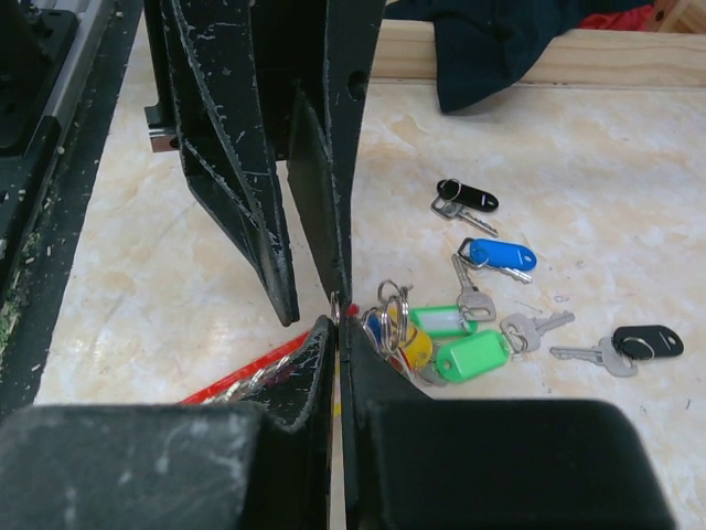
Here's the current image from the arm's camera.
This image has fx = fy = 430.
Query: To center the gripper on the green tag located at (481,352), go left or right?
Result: right
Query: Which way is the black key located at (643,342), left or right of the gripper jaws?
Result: right
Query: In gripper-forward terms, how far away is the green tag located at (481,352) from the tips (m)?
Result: about 0.044 m
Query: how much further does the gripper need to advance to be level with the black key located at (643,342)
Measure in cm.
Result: about 5.3 cm
